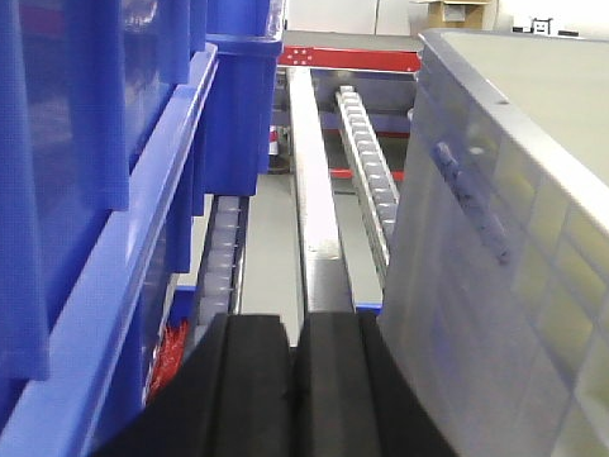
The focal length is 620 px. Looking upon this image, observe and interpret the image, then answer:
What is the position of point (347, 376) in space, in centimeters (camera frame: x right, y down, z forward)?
(0.6, 2.2, 9.5)

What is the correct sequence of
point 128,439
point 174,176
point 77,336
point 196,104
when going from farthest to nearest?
point 196,104 → point 174,176 → point 77,336 → point 128,439

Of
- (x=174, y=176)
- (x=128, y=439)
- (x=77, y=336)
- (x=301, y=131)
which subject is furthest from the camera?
(x=301, y=131)

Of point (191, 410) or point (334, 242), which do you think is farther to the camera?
point (334, 242)

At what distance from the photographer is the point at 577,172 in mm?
199

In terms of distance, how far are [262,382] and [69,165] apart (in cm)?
15.1

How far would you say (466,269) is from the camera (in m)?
0.287

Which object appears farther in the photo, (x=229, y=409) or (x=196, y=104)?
(x=196, y=104)

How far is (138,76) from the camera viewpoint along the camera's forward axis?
1.046 feet

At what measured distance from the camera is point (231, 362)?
3.98 inches

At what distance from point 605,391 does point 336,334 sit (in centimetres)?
11.0

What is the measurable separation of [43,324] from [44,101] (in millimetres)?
70

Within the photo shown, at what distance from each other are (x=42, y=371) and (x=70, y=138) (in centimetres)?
8.4

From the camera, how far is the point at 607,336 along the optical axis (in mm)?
174

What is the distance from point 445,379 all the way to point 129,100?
208 millimetres

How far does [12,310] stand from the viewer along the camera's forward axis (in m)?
0.163

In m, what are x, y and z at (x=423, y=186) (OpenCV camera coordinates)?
(0.067, -0.024, 0.354)

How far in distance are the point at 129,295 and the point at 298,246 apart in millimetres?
339

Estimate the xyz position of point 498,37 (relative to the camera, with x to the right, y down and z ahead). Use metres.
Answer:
(0.118, -0.116, 0.378)

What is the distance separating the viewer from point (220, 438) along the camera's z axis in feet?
0.278

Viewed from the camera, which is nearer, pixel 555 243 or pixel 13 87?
pixel 13 87

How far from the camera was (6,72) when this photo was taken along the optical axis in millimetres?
135

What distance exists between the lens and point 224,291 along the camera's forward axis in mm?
537
